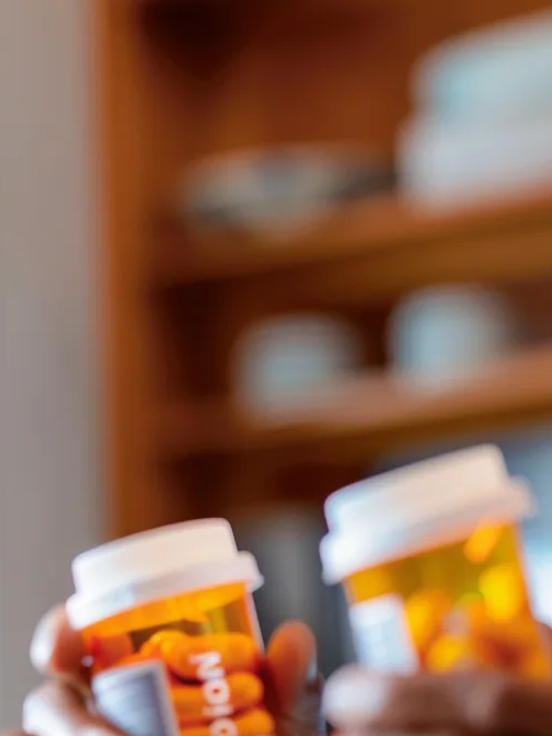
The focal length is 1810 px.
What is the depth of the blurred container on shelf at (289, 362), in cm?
262.3
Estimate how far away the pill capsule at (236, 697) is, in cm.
87.6
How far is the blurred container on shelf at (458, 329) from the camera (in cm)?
250.4
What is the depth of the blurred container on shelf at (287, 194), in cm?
263.7
